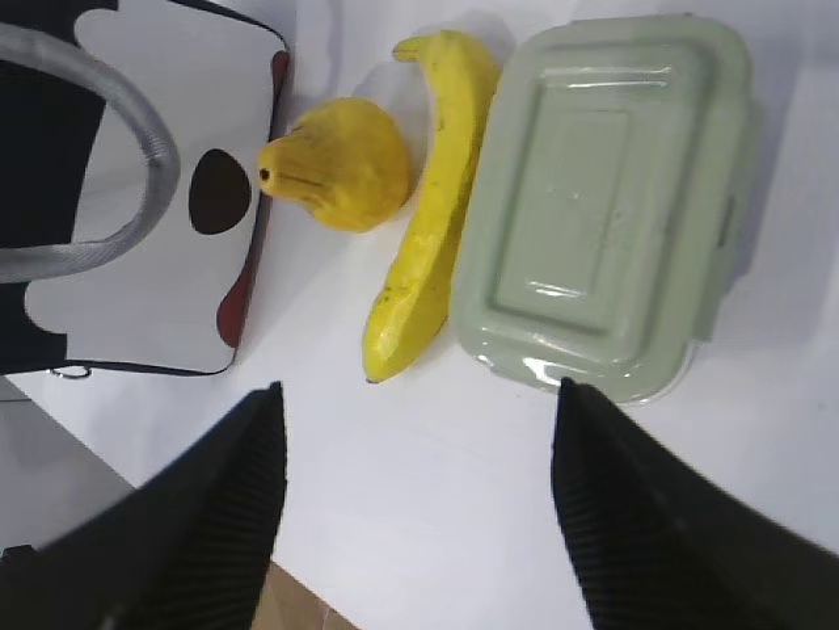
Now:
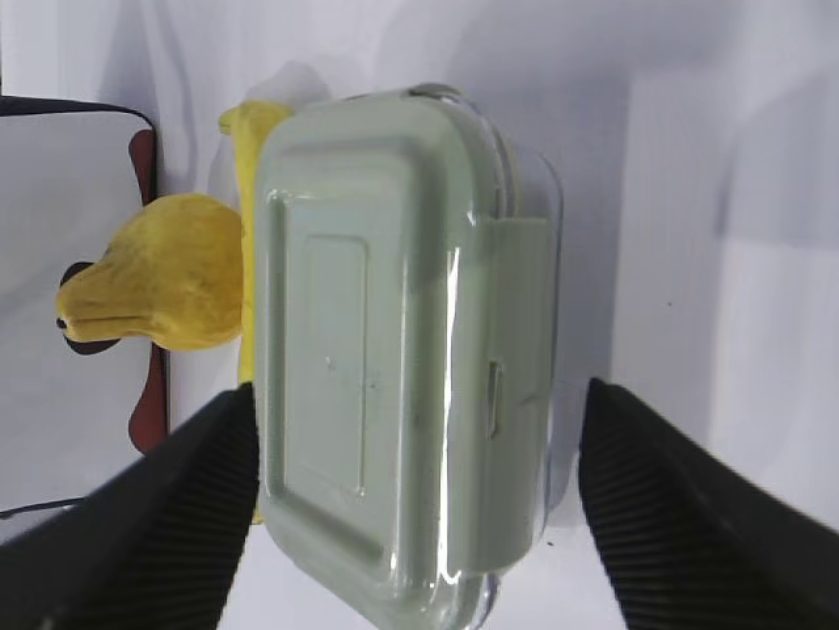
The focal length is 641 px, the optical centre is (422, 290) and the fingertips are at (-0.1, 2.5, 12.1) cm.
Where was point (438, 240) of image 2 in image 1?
[706, 108]
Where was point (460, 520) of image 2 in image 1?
[691, 299]
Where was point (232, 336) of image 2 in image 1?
[378, 223]
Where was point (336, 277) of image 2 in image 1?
[595, 138]
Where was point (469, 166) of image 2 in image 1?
[742, 59]
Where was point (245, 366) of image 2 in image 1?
[421, 235]
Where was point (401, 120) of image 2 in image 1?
[686, 28]
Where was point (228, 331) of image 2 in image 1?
[378, 217]
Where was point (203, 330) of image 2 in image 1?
[365, 210]
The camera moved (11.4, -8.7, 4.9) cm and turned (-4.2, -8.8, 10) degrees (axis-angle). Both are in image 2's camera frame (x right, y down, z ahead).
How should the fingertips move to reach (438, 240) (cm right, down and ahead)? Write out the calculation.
In image 1: (706, 108)
Lens distortion: small
Corrected for the turn = (706, 108) rotated by (4.2, 8.8, -10) degrees = (797, -23)
Parallax in x = 797 − 438 = 359 px
Pixels from centre = 797 − 422 = 375 px
Depth = (focal length × move right − pixels from centre × move ahead) ÷ parallax = (641 × 11.4 − 375 × 4.9) ÷ 359 = (7307.4 − 1837.5) ÷ 359 = 5469.9 ÷ 359 = 15.2 cm
Right of the camera = (x − centre x) × depth ÷ focal length = (438 − 422) × 15.2 ÷ 641 = 0.4 cm
Down from the camera = (y − centre y) × depth ÷ focal length = (240 − 290) × 15.2 ÷ 641 = -1.2 cm
From the fingertips = (right, down, depth) − fingertips = (0.4, -1.2, 15.2) − (-0.1, 2.5, 12.1) = (0.5, -3.7, 3.1) cm
Between the fingers? no
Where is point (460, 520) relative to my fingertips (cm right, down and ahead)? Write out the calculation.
In image 1: (691, 299)
Lens distortion: small
Corrected for the turn = (691, 299) rotated by (4.2, 8.8, -10) degrees = (810, 191)
Parallax in x = 810 − 460 = 350 px
Pixels from centre = 810 − 422 = 388 px
Depth = (focal length × move right − pixels from centre × move ahead) ÷ parallax = (641 × 11.4 − 388 × 4.9) ÷ 350 = (7307.4 − 1901.2) ÷ 350 = 5406.2 ÷ 350 = 15.4 cm
Right of the camera = (x − centre x) × depth ÷ focal length = (460 − 422) × 15.4 ÷ 641 = 0.9 cm
Down from the camera = (y − centre y) × depth ÷ focal length = (520 − 290) × 15.4 ÷ 641 = 5.5 cm
From the fingertips = (right, down, depth) − fingertips = (0.9, 5.5, 15.4) − (-0.1, 2.5, 12.1) = (1.0, 3.0, 3.3) cm
Between the fingers? no
